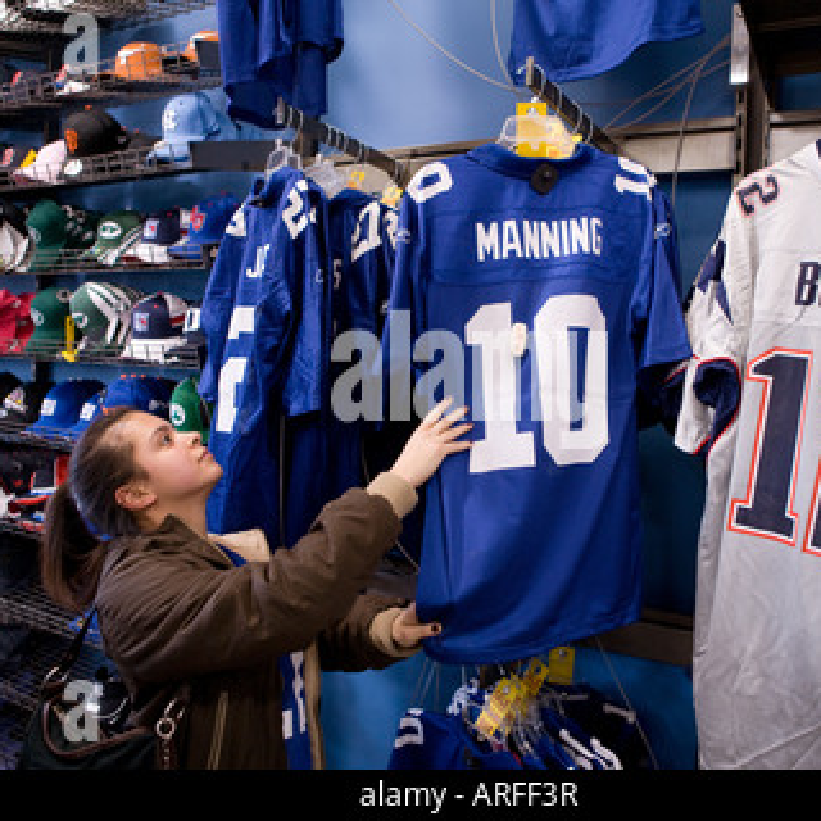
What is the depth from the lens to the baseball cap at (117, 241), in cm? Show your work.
Opposite edges: (127, 211), (105, 265)
Real size across the view ≈ 19.2 cm
Apparent size = √((127 - 105)² + (265 - 211)²) = 58 px
Focal length ≈ 720 px
Depth = focal length × real size / apparent size = 720 × 19.2 / 58 = 238.3 cm
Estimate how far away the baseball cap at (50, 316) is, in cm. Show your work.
Opposite edges: (52, 286), (46, 354)
Real size across the view ≈ 24.2 cm
Apparent size = √((52 - 46)² + (354 - 286)²) = 68 px
Depth = focal length × real size / apparent size = 720 × 24.2 / 68 = 256.2 cm
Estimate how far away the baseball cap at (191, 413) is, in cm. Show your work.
Opposite edges: (181, 379), (205, 443)
Real size across the view ≈ 18.6 cm
Apparent size = √((205 - 181)² + (443 - 379)²) = 68 px
Depth = focal length × real size / apparent size = 720 × 18.6 / 68 = 196.9 cm
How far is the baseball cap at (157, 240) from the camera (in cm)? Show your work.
Opposite edges: (171, 209), (149, 264)
Real size across the view ≈ 18.2 cm
Apparent size = √((171 - 149)² + (264 - 209)²) = 59 px
Depth = focal length × real size / apparent size = 720 × 18.2 / 59 = 222.1 cm
